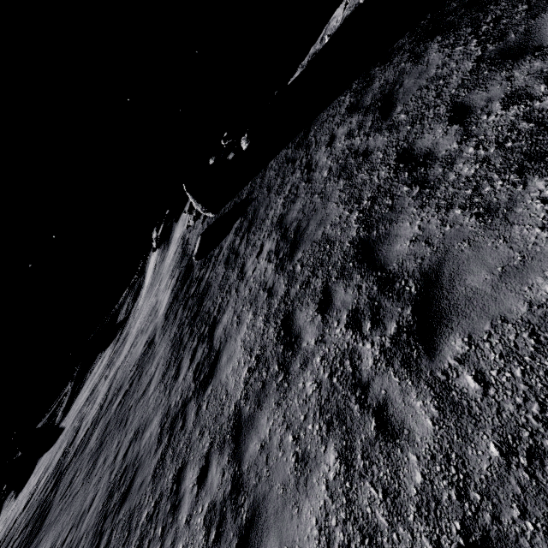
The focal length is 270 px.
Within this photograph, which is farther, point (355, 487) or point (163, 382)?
point (163, 382)

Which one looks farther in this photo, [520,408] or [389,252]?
[389,252]

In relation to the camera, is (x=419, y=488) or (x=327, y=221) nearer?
(x=419, y=488)

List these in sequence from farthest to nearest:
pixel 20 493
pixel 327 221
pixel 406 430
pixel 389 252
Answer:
pixel 20 493 > pixel 327 221 > pixel 389 252 > pixel 406 430

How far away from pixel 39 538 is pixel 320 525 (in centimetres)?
1684

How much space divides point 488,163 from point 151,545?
9078mm

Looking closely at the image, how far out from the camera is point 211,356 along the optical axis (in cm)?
801

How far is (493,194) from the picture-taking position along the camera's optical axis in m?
3.60

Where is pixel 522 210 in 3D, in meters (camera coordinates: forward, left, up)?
(3.20, -2.90, 0.74)

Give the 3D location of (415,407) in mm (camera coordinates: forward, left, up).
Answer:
(2980, -1541, -1448)

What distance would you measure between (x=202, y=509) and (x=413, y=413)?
431 centimetres

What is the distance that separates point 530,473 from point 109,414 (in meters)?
16.8

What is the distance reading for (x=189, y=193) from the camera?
14148mm

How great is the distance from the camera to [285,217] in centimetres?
849

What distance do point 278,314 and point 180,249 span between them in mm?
15841

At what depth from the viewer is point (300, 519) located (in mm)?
3340

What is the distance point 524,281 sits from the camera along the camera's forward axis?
280 cm

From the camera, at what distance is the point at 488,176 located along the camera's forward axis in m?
3.81

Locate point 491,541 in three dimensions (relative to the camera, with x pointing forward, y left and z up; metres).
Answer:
(2.07, -1.64, -2.02)

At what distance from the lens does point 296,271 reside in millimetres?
6453

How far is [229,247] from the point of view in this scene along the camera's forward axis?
37.7ft

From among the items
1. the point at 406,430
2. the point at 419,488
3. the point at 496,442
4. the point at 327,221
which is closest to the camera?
the point at 496,442

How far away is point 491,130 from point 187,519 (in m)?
8.37
